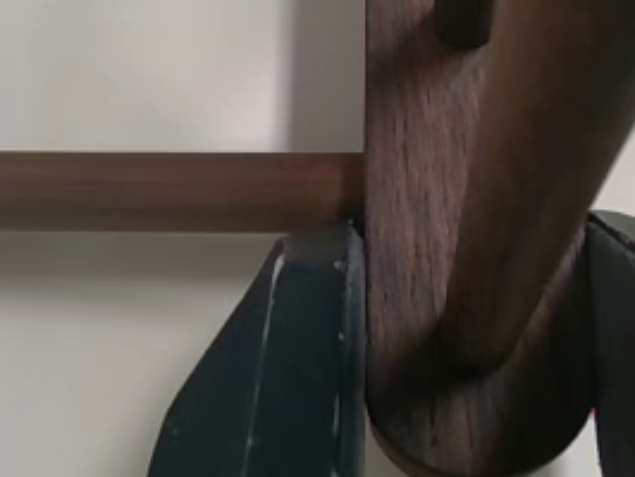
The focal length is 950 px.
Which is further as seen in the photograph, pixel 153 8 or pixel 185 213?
pixel 153 8

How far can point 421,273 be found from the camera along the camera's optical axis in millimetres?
97

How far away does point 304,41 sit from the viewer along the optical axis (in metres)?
0.13

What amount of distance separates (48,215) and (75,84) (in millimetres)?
27

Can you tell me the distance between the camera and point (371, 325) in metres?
0.10

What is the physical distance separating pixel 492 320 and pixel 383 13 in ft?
0.15

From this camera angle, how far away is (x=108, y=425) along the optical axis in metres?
0.12

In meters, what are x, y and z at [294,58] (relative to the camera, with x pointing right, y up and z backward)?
(-0.003, 0.025, -0.131)

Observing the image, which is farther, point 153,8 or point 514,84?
point 153,8

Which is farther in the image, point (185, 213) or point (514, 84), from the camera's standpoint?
point (185, 213)

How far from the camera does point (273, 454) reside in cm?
6.7

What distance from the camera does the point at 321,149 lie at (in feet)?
0.41

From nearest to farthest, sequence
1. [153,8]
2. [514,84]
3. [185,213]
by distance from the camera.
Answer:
[514,84] → [185,213] → [153,8]

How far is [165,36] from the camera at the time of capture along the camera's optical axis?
0.13m

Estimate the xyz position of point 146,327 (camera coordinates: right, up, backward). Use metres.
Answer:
(-0.021, -0.011, -0.120)

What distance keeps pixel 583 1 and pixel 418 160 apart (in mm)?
57

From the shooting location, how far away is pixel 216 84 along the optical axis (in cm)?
13.1

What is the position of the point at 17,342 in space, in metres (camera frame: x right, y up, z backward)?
(-0.037, -0.013, -0.122)

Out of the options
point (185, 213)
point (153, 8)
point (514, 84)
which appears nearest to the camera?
point (514, 84)

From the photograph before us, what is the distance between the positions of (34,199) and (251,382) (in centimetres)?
5.1

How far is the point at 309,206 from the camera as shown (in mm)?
107

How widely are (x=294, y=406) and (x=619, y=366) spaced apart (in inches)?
1.23
